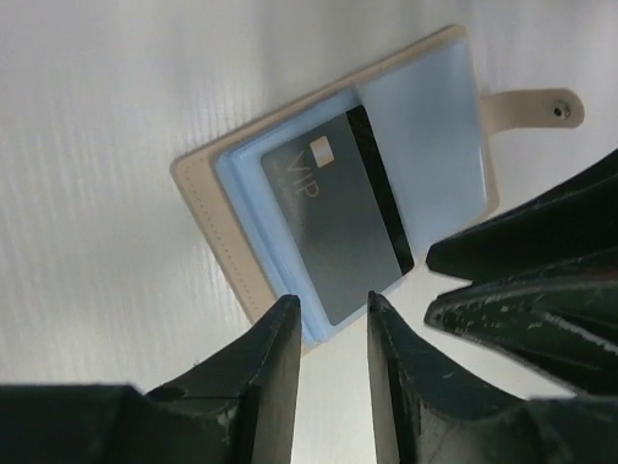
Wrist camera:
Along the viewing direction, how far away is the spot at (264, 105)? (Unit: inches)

7.6 in.

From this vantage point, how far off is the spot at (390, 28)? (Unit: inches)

8.5 in.

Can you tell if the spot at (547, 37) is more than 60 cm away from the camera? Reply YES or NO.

NO.

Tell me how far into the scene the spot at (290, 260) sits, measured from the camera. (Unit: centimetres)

20.6 cm.

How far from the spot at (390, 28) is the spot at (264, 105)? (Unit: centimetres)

7.2 cm.

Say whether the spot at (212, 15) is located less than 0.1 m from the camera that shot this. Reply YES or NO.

NO.

